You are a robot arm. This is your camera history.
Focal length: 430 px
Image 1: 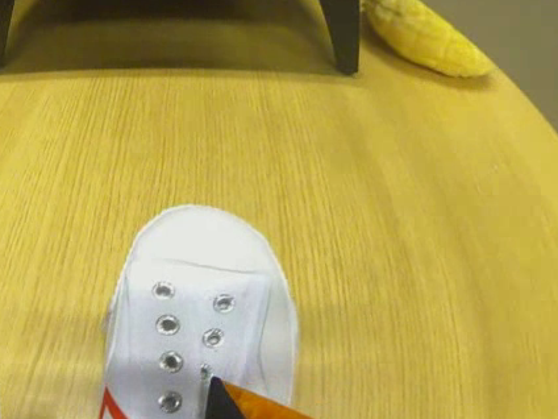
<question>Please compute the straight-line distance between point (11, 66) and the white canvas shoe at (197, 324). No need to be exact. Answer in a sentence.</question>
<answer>The actual distance between point (11, 66) and the white canvas shoe at (197, 324) is close to 30 cm.</answer>
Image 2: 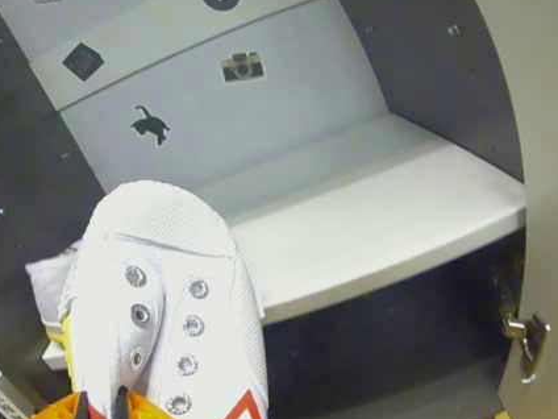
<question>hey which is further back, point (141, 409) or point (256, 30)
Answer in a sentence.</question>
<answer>Between point (141, 409) and point (256, 30), the greater distance from the camera belongs to point (256, 30).</answer>
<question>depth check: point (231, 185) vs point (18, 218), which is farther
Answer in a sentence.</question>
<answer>Ranking point (231, 185) and point (18, 218) by depth, the farther comes out as point (231, 185).</answer>
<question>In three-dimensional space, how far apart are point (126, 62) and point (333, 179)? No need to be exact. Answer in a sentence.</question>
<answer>Taking depth into account, point (126, 62) and point (333, 179) are 26 cm apart.</answer>
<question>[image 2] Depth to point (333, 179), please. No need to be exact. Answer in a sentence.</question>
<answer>Relative to the camera, point (333, 179) sits at a depth of 38 cm.</answer>
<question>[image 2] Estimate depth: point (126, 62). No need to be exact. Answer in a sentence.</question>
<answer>Along the camera's viewing axis, point (126, 62) is 42 cm out.</answer>
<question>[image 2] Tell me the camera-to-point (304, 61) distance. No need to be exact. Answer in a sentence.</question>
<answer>Point (304, 61) appears at a camera distance of 45 cm.</answer>
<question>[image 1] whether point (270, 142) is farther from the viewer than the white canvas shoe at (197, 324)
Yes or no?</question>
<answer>yes</answer>
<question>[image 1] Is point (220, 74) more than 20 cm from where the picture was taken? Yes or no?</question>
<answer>yes</answer>
